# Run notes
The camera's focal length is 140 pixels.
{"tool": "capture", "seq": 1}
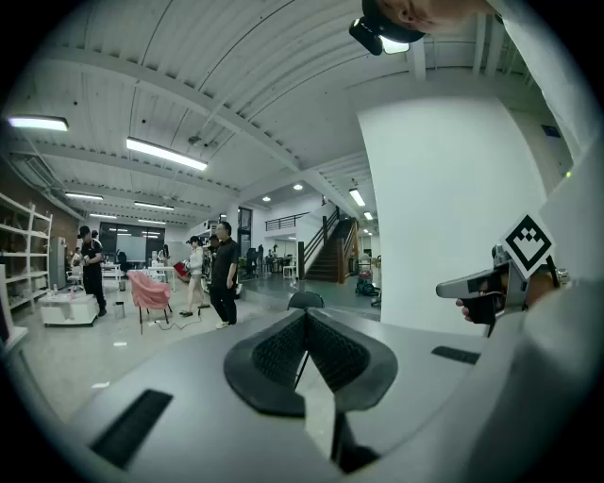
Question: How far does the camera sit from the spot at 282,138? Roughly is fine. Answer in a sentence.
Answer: The estimated depth of the spot at 282,138 from the camera is 1.9 m.

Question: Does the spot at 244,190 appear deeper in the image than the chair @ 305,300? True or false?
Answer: true

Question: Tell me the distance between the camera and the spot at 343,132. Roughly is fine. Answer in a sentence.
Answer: From the viewpoint of this photo, the spot at 343,132 is 1.8 m away.

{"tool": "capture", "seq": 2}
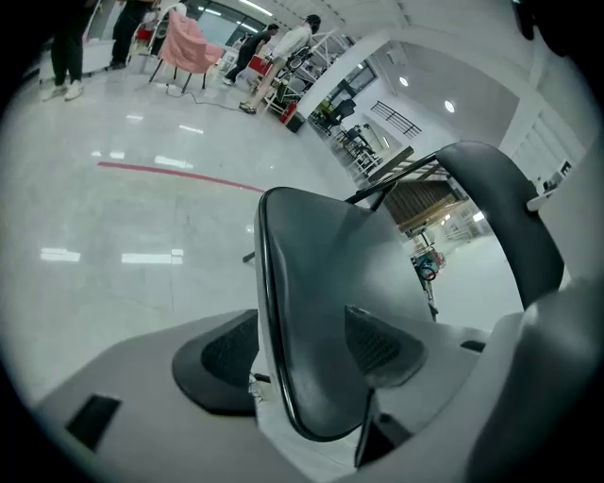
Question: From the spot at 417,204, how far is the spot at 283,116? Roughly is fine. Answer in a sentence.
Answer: Going straight from the spot at 417,204 to the spot at 283,116 covers 3.9 m.

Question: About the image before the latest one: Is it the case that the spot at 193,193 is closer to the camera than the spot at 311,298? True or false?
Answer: false

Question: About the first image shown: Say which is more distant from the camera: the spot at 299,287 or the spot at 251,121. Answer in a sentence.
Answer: Seen from the camera, of the spot at 299,287 and the spot at 251,121 the further one is the spot at 299,287.

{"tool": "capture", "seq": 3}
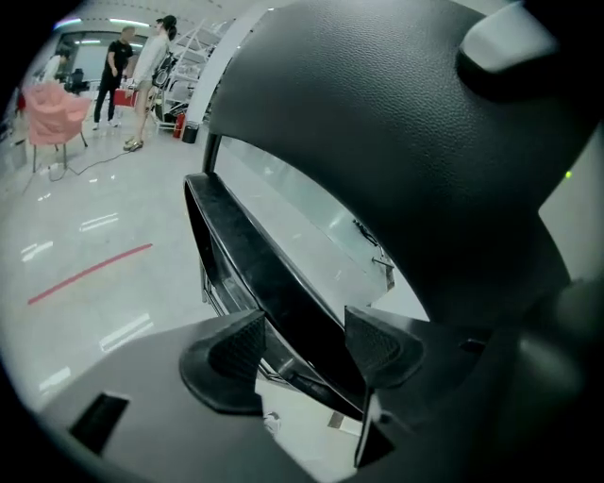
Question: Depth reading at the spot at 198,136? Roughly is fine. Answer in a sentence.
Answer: The camera is separated from the spot at 198,136 by 1.7 m.

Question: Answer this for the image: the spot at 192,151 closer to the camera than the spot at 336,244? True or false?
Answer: false

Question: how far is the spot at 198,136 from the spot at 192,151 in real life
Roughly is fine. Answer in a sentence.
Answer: The segment joining the spot at 192,151 and the spot at 198,136 has a length of 0.4 m.

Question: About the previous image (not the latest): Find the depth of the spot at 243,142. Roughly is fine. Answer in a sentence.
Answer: From the lens, the spot at 243,142 is about 1.0 m away.

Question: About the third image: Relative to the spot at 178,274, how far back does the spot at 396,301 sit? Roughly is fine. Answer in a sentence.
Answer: The camera's distance to the spot at 396,301 is greater than its distance to the spot at 178,274 by 0.3 m.

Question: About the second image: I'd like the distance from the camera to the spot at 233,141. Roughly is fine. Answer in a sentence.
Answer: Seen from the camera, the spot at 233,141 lies at a depth of 0.9 m.

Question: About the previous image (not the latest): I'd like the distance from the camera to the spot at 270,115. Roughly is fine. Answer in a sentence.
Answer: The distance from the camera to the spot at 270,115 comes out to 2.0 m.

